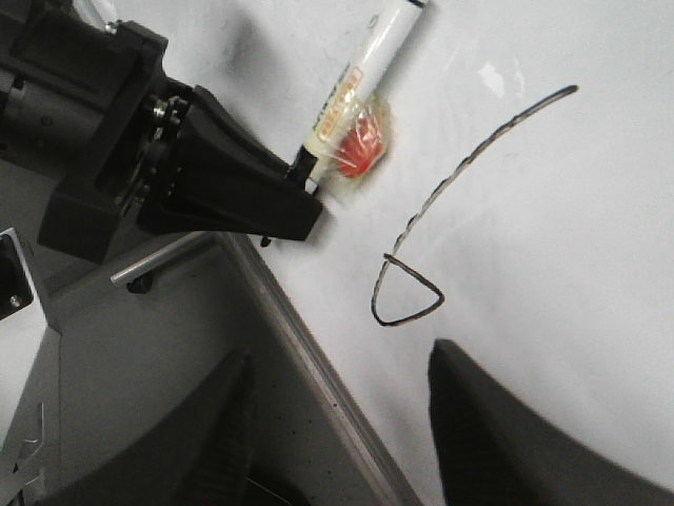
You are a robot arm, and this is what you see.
[INFO] farther one between the spot at (44, 230) and the spot at (182, 141): the spot at (182, 141)
[INFO] line length the spot at (44, 230) to the spot at (275, 127): 15 cm
[INFO] the spot at (428, 140) depth from viewpoint: 22 cm
